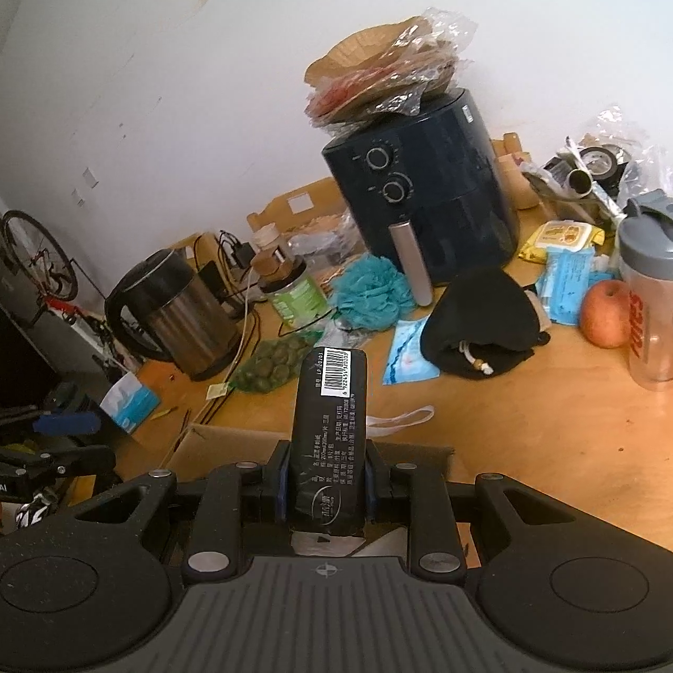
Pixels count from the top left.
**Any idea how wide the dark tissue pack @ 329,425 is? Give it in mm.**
That'd be about 23 mm.

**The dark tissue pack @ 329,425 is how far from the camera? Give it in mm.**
It's 128 mm away.

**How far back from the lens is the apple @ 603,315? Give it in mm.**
It's about 344 mm away.

